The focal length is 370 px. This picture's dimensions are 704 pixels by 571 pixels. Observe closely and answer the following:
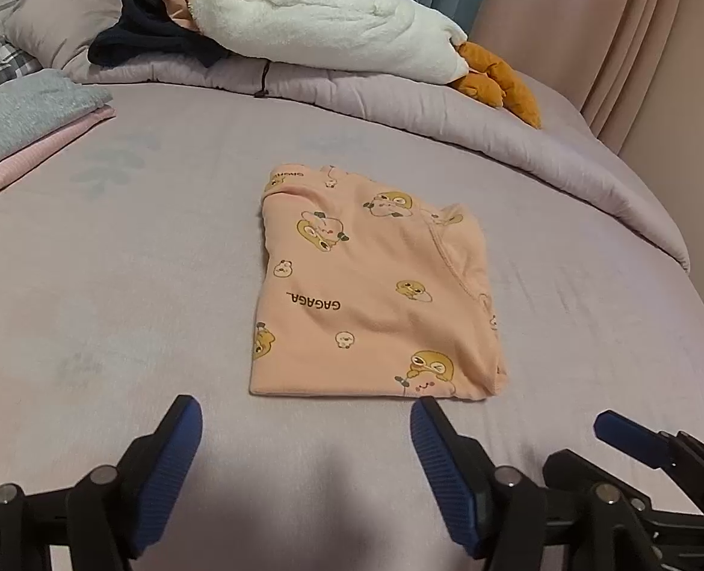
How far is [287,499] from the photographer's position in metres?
0.168

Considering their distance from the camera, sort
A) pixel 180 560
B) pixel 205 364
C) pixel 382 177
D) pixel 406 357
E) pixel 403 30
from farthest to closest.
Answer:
pixel 403 30 > pixel 382 177 > pixel 406 357 > pixel 205 364 > pixel 180 560

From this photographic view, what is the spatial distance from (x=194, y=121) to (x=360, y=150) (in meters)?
0.230

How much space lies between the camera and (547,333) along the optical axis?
326mm

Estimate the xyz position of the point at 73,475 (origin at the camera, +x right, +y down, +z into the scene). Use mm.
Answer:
(-146, 100, 136)

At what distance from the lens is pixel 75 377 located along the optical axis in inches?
6.85

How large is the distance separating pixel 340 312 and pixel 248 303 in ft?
0.220

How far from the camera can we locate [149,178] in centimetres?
32.5

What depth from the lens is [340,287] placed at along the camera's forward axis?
0.811 ft

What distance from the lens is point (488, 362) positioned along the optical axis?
23.4 cm

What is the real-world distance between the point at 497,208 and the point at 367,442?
1.265 feet

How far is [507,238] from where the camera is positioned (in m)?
0.429

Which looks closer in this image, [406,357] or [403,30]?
[406,357]

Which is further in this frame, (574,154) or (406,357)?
(574,154)

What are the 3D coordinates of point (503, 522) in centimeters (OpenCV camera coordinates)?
(3.4, 4.9, 6.2)

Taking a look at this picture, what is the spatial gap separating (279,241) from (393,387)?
127 millimetres

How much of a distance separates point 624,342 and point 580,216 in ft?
0.984

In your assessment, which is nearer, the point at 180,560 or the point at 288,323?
the point at 180,560

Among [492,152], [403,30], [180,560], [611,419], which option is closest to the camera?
[180,560]

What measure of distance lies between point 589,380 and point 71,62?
2.970 ft

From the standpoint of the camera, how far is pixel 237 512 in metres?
0.156

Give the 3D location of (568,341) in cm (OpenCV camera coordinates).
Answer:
(22.2, 5.2, 32.8)

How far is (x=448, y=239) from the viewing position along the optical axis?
0.927 feet
